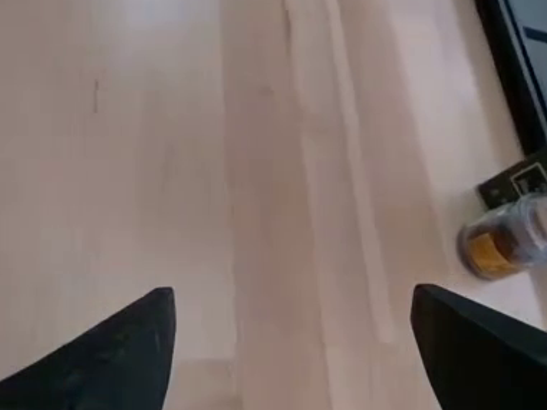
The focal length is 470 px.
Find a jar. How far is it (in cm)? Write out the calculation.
Location: (526, 234)
Edge pixels: (507, 203), (529, 267)
Size in pixels = sqrt((529 - 507)**2 + (267 - 203)**2) = 68 px
Physical size ~ 3.9 cm
Distance from the camera = focal length * physical size / size in pixels = 470 * 3.9 / 68 = 27.0 cm
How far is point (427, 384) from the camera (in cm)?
25.5
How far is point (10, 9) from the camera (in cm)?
25.5
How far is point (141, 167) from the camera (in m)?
0.25
